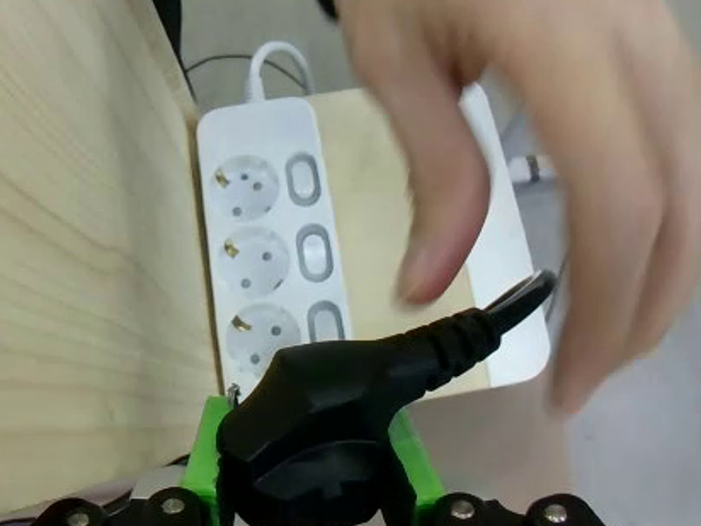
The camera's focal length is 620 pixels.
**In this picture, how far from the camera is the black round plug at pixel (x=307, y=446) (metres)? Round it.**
As far as I can tell, the black round plug at pixel (x=307, y=446) is 0.12 meters from the camera.

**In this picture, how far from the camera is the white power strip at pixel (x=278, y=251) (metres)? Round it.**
As far as I can tell, the white power strip at pixel (x=278, y=251) is 0.32 meters from the camera.

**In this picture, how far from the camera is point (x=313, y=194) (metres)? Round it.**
As far as I can tell, point (x=313, y=194) is 0.33 meters from the camera.

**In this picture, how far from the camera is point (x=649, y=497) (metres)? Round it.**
As far as I can tell, point (x=649, y=497) is 1.25 meters from the camera.

